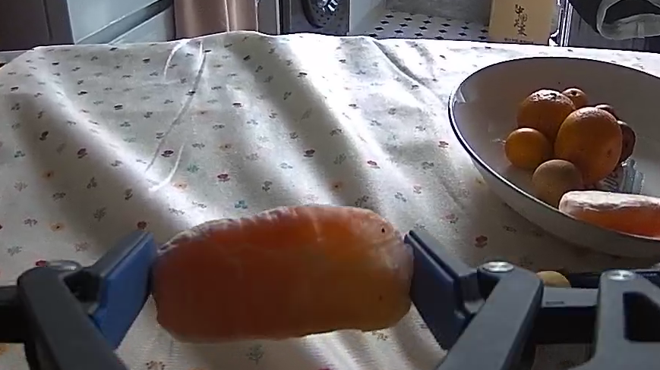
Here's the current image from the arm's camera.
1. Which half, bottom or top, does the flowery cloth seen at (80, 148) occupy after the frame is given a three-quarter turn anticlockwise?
Top
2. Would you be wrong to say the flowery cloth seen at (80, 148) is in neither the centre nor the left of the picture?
Yes
